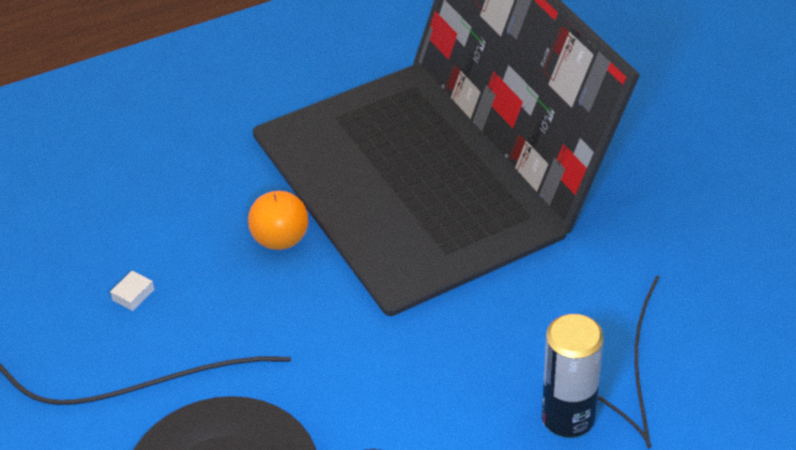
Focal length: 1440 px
Input: distance camera pixel (422,193)
[feet] No need to be exact.
Output: 5
Input: Tell me the distance from the viewpoint to the block located at (132,291). [feet] No need to be exact.
Output: 5
Input: distance from camera to the can located at (572,375) (feet)? No need to be exact.
Output: 4
Input: Camera-to-laptop located at (458,147) range (feet)? No need to be exact.
Output: 6
